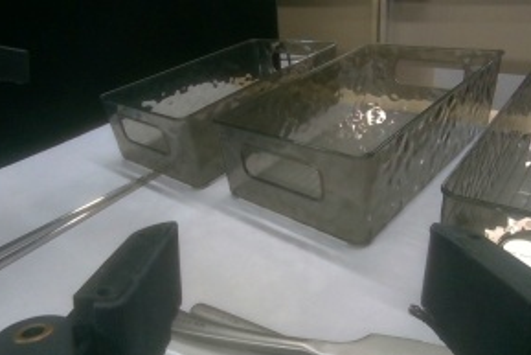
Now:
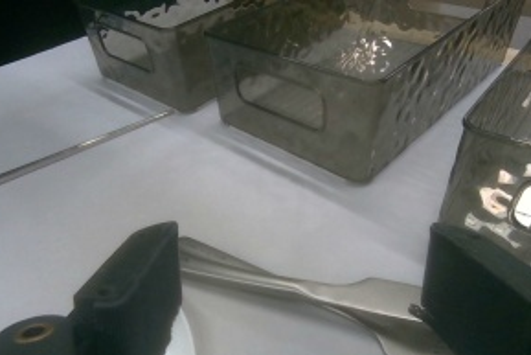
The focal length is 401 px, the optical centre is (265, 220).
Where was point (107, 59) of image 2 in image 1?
[128, 144]
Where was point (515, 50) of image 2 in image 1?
[497, 113]
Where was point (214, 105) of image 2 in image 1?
[224, 180]
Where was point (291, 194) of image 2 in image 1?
[296, 258]
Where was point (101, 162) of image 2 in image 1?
[123, 237]
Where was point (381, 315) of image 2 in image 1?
out of view
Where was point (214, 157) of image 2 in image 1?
[225, 227]
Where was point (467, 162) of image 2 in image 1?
[452, 222]
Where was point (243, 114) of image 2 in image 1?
[250, 187]
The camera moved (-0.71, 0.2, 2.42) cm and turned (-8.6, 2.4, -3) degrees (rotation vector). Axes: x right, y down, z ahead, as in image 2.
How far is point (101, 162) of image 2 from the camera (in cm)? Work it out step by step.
Same point in image 1: (123, 237)
Lens distortion: small
With the camera's turn undone = (123, 237) rotated by (8.6, -2.4, 3) degrees = (104, 168)
Disparity in y = 168 - 162 = 6 px, too small to triangulate
Depth ≈ 32.3 cm
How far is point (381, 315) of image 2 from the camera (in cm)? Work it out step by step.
Same point in image 1: out of view, so can't triangulate
Depth ≈ 20.2 cm
